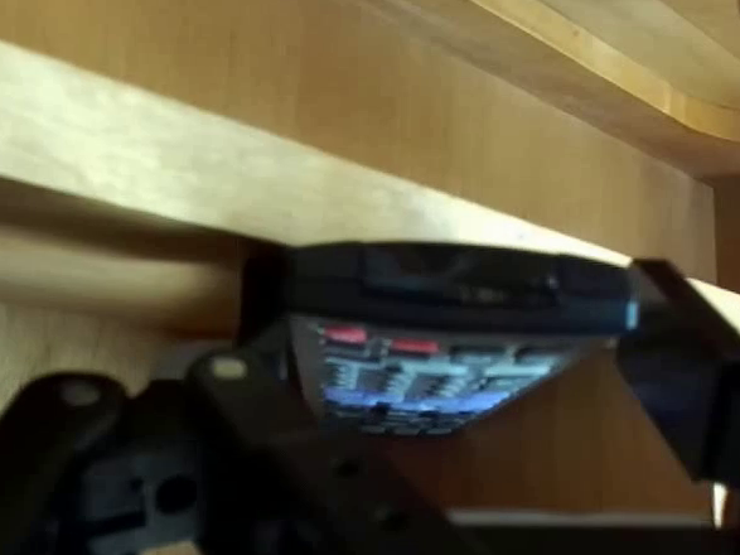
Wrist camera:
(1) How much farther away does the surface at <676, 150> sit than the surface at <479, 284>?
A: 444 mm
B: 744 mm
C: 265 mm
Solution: A
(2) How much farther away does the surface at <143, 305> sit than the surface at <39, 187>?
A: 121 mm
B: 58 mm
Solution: A
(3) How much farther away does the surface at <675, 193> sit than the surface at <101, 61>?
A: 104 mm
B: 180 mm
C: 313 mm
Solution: C
